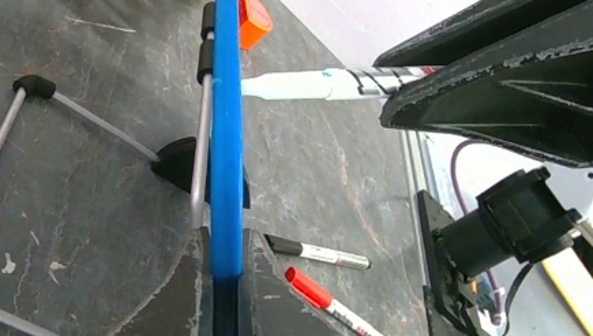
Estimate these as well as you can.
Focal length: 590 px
From the viewpoint of this photo, the surface at 329,43 is 0.87 meters away.
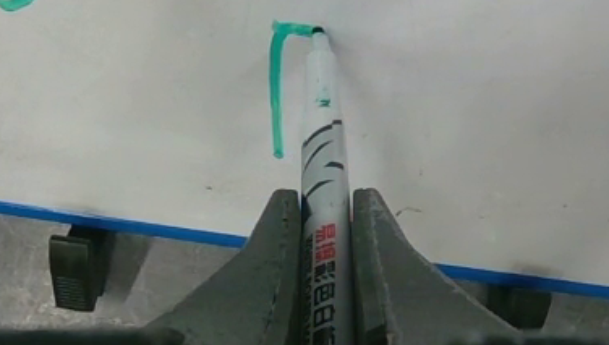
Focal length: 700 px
From the viewpoint of this photo, the surface at 297,336 is 0.07 meters away.
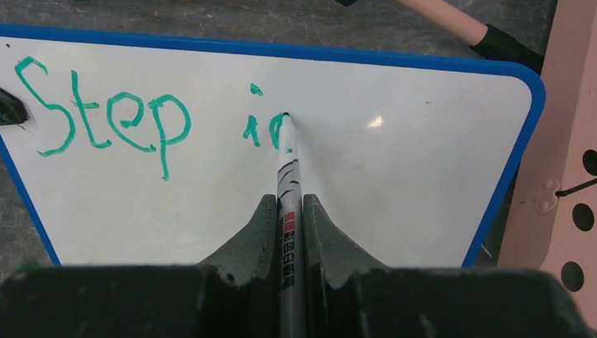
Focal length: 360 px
From the viewpoint of this photo, the surface at 120,163 is 0.21 meters away.
